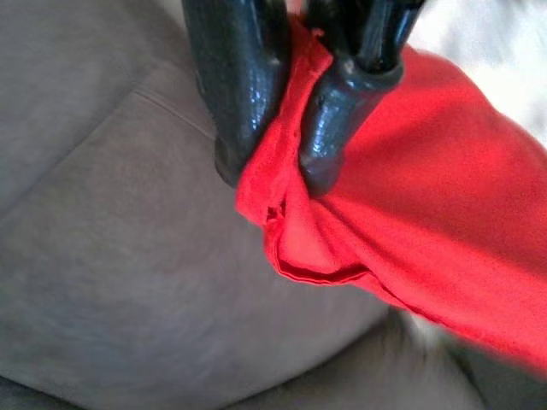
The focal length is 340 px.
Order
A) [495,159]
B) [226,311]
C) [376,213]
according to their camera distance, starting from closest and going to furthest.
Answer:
[376,213], [495,159], [226,311]

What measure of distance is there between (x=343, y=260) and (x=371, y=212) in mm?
18

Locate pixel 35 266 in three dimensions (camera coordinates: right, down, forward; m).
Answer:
(-0.284, 0.074, 0.396)

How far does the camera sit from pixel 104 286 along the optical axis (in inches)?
16.16

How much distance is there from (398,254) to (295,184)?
0.206 feet

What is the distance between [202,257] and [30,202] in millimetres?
195

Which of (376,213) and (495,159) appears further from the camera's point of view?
(495,159)

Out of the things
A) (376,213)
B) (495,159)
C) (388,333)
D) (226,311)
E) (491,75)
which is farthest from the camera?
(491,75)

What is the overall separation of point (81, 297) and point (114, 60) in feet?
0.94

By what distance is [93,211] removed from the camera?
36.9 centimetres

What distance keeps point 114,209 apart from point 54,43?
0.548 feet

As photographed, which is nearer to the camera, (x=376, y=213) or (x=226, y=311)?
(x=376, y=213)

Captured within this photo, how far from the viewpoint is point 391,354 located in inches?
20.51

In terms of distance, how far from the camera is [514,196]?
126 millimetres

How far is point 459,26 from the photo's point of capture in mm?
724

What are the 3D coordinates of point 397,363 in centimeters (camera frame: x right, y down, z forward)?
(18.3, 24.1, 50.9)

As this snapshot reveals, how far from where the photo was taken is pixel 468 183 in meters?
0.12

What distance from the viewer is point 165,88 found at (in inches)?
14.16

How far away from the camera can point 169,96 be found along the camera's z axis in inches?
14.24

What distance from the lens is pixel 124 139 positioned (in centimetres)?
35.3

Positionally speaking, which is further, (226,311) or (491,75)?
(491,75)

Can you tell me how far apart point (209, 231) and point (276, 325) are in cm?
17.8

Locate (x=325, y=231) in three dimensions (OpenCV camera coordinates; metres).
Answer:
(0.015, 0.008, 0.106)
